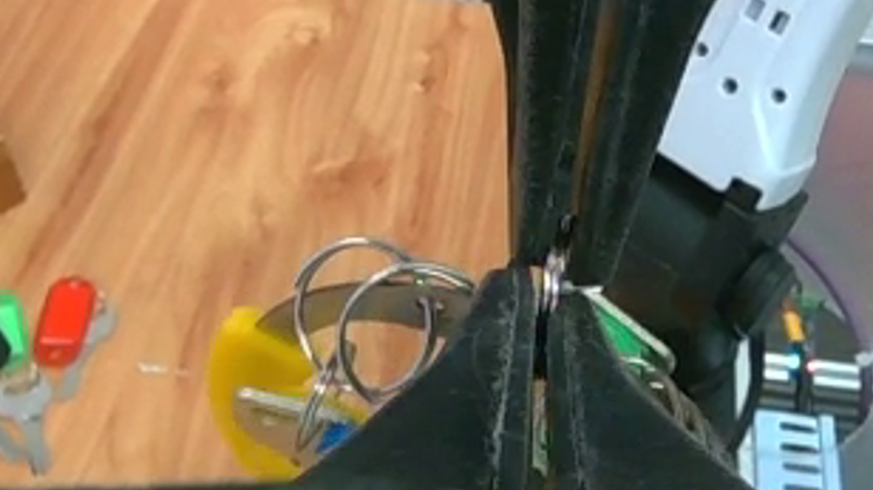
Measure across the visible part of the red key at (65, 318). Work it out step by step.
Real size ≈ 4.5 cm
Edges: (49, 366), (79, 277)
Apparent size = sqrt((79 - 49)^2 + (366 - 277)^2) = 94 px
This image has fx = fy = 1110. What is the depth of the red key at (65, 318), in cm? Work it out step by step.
Depth = focal length * real size / apparent size = 1110 * 4.5 / 94 = 53.1 cm
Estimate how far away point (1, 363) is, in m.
0.509
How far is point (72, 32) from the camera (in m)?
0.662
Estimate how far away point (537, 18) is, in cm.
12.2
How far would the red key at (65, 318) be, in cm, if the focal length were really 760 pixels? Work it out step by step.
Depth = focal length * real size / apparent size = 760 * 4.5 / 94 = 36.4 cm
